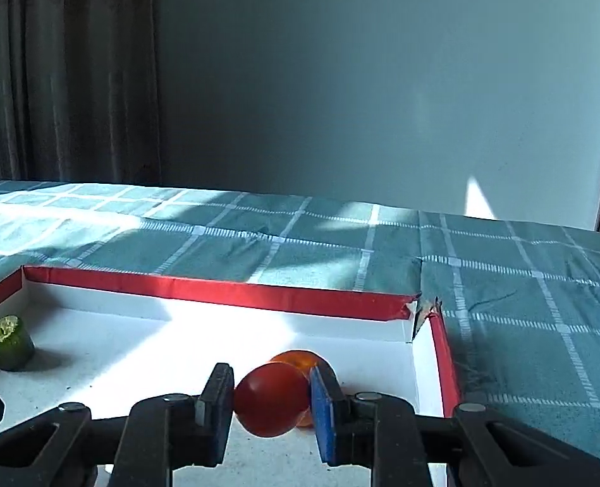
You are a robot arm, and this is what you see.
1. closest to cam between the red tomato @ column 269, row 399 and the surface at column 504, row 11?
The red tomato @ column 269, row 399.
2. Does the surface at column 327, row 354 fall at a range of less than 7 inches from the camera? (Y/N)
N.
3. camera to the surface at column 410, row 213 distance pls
Approximately 60.4 centimeters.
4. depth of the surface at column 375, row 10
Approximately 98.8 centimeters.
